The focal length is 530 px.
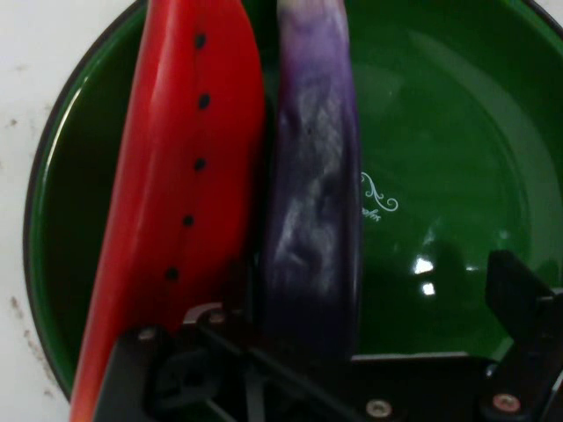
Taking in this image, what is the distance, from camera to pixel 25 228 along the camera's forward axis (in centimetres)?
19.6

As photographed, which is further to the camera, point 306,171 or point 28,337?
point 28,337

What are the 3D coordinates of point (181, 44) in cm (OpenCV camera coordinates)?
(-2.8, -4.6, 14.8)

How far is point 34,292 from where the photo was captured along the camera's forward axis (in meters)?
0.20

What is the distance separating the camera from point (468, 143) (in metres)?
0.21

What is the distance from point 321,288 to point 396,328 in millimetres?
59

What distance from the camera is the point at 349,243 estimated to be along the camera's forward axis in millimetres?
169

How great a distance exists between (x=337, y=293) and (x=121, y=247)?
0.221ft

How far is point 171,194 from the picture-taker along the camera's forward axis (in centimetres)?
15.6

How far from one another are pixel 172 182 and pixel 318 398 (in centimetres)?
8.0

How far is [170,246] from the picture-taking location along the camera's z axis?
0.16 meters

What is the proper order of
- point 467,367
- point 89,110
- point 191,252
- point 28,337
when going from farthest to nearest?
point 28,337 > point 89,110 > point 191,252 > point 467,367

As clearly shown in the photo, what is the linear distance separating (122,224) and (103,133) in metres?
0.07

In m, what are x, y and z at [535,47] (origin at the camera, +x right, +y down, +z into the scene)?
(0.090, -0.058, 0.191)

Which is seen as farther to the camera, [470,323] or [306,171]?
[470,323]

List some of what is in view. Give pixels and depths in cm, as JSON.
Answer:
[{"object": "melon slice", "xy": [189, 176], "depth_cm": 16.1}, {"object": "plate", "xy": [457, 132], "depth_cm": 21.2}, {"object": "eggplant", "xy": [313, 194], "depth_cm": 17.0}]

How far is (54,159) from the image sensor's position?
19.4 centimetres

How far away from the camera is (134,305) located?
15.1 cm
